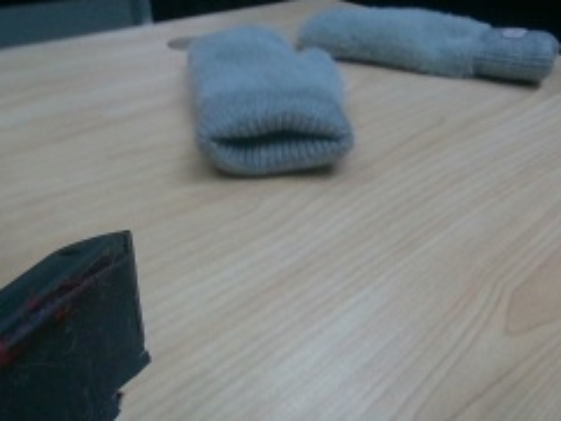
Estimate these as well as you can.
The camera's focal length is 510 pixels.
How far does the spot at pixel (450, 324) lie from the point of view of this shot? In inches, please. It's about 7.1 in away.
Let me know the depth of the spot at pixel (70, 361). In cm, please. It's about 7.1 cm away.
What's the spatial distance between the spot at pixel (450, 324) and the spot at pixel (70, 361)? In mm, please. Close to 145 mm.
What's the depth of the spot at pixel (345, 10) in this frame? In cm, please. Maybe 45.4 cm.
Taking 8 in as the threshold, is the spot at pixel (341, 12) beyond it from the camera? yep
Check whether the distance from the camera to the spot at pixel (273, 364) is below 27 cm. yep
